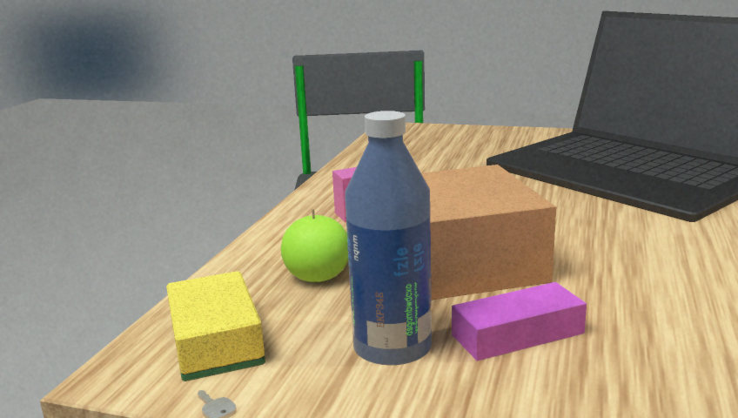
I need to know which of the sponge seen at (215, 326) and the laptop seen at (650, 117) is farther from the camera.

Looks like the laptop.

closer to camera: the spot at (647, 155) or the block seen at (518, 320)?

The block seen at (518, 320) is nearer the lens.

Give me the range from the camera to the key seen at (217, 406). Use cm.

Roughly 51.3 centimeters from the viewpoint.

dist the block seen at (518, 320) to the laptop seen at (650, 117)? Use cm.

Roughly 62.1 centimeters in a straight line.

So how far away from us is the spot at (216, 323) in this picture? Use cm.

It's about 55.4 centimeters away.

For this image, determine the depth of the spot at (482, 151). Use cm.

Looks like 111.2 centimeters.

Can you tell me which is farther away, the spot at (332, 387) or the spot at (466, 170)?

The more distant is the spot at (466, 170).

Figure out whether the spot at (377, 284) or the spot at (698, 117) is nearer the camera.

The spot at (377, 284) is closer.

